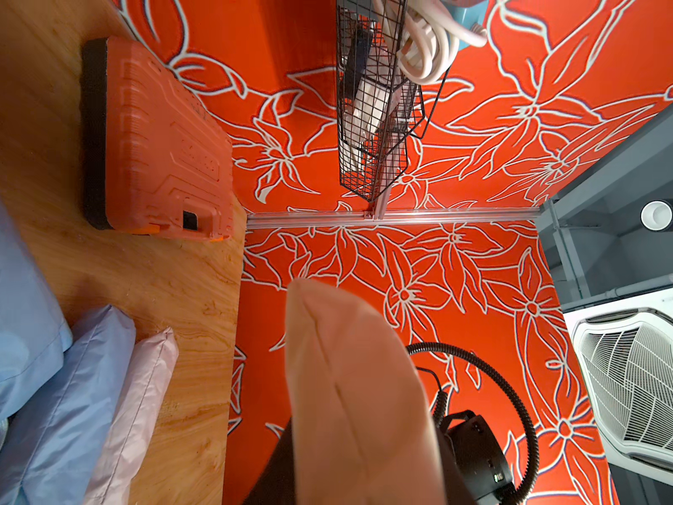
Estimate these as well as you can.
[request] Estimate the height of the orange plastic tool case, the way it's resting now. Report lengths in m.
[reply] 0.059 m
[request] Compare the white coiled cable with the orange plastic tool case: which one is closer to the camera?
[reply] the white coiled cable
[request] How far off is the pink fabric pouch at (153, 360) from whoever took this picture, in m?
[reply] 0.320 m
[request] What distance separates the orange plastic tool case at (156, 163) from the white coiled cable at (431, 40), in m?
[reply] 0.313 m
